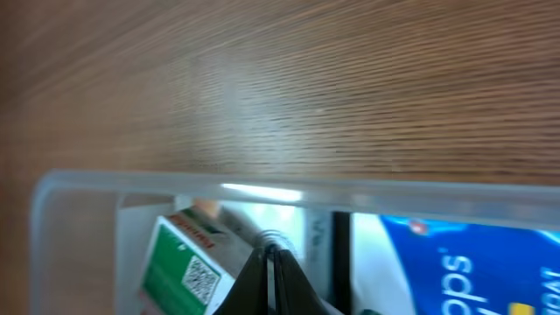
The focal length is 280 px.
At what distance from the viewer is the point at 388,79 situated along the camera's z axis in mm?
145

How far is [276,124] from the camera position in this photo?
0.584 feet

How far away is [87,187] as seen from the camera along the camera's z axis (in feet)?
0.95

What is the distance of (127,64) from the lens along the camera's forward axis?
26.0 cm

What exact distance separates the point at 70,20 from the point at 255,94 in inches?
11.03

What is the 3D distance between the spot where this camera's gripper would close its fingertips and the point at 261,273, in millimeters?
23

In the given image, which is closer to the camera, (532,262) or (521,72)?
(532,262)

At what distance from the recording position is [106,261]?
268mm

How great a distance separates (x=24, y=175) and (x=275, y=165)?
386 mm

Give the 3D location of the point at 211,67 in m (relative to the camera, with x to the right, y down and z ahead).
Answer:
(-0.048, -0.065, 0.207)

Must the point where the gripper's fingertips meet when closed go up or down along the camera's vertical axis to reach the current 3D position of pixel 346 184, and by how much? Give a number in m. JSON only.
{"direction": "up", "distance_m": 0.020}

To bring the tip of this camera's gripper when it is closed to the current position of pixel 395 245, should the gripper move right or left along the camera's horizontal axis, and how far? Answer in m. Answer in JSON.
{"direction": "right", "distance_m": 0.045}

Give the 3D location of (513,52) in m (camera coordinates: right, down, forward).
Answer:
(0.101, -0.045, 0.120)

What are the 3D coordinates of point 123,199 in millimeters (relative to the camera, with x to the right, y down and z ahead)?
(-140, 39, 257)

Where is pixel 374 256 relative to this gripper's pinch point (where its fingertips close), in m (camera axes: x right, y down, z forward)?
(0.038, 0.004, 0.016)

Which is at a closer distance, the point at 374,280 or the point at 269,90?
the point at 374,280

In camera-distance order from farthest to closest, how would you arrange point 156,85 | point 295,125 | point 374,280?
point 156,85 → point 295,125 → point 374,280

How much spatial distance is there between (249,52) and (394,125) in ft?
0.35

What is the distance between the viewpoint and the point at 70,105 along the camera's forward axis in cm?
31.2

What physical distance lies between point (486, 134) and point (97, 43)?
1.110 feet

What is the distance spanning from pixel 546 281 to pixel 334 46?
0.440 ft

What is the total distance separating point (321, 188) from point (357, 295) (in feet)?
0.20

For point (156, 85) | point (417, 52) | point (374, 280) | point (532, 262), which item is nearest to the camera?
point (532, 262)

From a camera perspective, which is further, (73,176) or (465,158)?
(73,176)

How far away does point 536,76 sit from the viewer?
116 millimetres

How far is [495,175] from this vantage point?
0.12 metres

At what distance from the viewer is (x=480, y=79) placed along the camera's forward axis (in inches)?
4.93
